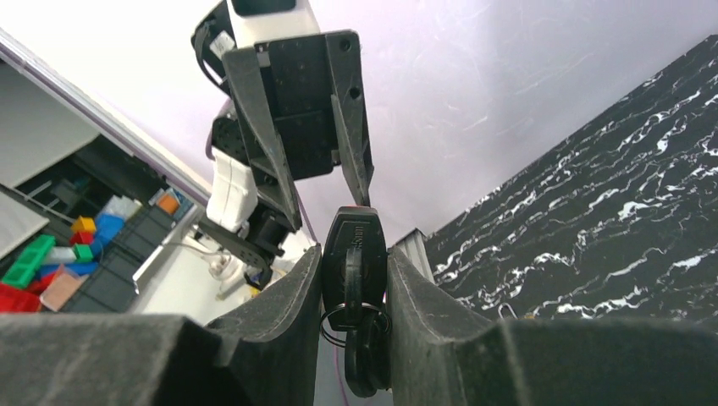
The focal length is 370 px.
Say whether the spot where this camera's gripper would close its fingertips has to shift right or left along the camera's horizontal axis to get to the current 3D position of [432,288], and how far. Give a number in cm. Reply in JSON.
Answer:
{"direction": "right", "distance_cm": 2.1}

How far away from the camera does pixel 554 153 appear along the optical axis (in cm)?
78.4

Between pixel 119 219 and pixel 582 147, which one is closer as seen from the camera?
pixel 582 147

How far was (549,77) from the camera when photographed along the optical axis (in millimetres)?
757

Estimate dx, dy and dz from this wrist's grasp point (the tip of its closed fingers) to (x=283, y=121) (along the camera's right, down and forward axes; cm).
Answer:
(-5.2, -7.9, 10.9)

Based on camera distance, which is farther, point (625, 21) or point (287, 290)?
point (625, 21)

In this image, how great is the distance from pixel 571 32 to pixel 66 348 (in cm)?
88.6

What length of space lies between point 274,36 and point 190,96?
587 millimetres

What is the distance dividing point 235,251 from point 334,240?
1.587ft

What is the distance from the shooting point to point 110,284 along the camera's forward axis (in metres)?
2.318

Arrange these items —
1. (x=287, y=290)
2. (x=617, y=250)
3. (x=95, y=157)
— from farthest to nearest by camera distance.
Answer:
(x=95, y=157), (x=617, y=250), (x=287, y=290)

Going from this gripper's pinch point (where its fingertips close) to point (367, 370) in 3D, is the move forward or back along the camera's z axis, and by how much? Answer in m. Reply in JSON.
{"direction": "back", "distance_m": 0.027}

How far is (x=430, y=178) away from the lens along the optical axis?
873 millimetres

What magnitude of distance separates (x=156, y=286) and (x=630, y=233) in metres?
2.799

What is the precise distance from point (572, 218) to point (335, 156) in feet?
1.756

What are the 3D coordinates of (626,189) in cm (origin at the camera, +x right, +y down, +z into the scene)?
(44.3, -2.8, 60.2)

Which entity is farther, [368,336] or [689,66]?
[689,66]

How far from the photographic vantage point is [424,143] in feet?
2.718

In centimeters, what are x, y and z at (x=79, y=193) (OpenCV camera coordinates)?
(-223.2, -10.8, 288.7)

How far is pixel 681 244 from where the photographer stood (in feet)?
1.610

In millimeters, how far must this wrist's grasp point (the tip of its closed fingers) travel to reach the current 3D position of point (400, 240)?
827

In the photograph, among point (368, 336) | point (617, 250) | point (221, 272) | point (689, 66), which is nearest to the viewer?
point (368, 336)

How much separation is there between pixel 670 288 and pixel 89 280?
8.985 ft

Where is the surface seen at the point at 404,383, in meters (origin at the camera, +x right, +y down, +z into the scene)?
(0.010, 0.040, 0.083)

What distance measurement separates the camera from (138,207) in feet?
9.514

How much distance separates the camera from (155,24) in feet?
2.211

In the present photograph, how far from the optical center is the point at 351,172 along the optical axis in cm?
23.3
